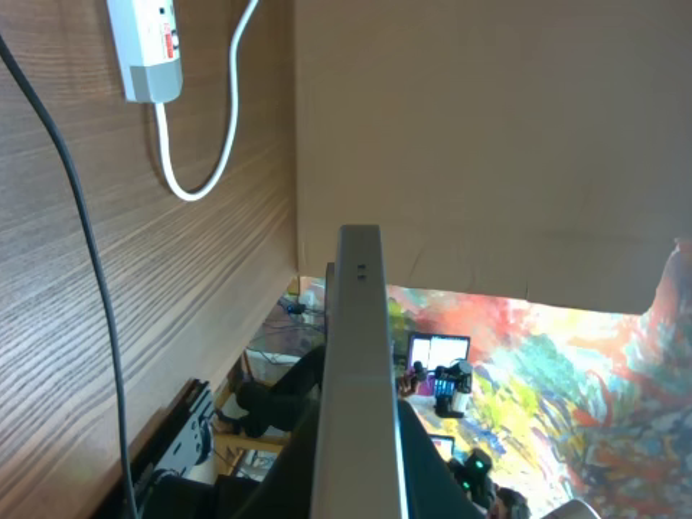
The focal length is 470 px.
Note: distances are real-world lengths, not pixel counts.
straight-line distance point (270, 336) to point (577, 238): 2132 millimeters
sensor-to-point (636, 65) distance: 643 millimeters
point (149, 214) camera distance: 448 millimeters
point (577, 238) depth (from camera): 774 millimeters
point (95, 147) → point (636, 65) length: 690 millimeters
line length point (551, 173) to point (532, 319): 1947 millimeters
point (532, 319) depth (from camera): 2501 millimeters
